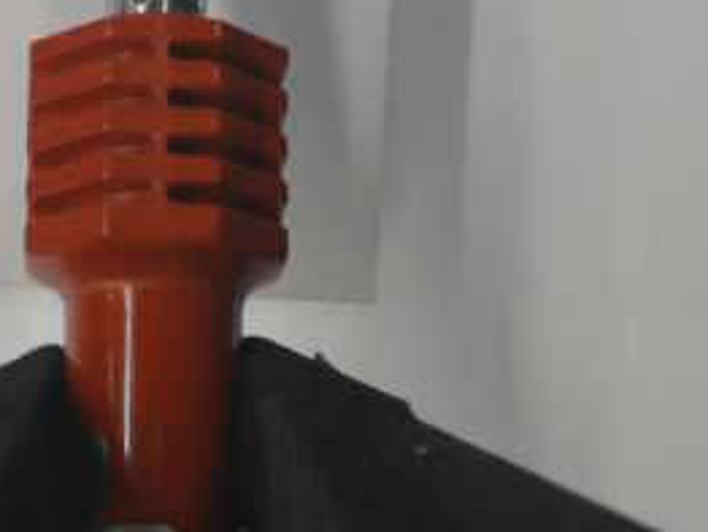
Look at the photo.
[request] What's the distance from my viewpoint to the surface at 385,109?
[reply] roughly 22.2 centimeters
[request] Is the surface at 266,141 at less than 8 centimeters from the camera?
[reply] no
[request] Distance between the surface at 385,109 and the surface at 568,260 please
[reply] roughly 3.0 centimeters
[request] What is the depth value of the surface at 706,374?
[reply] roughly 23.1 centimeters
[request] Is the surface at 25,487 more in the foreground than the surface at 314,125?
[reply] yes
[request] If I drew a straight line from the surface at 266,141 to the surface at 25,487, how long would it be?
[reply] roughly 4.7 centimeters
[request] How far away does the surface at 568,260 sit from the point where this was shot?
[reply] roughly 22.7 centimeters
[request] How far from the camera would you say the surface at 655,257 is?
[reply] roughly 22.9 centimeters
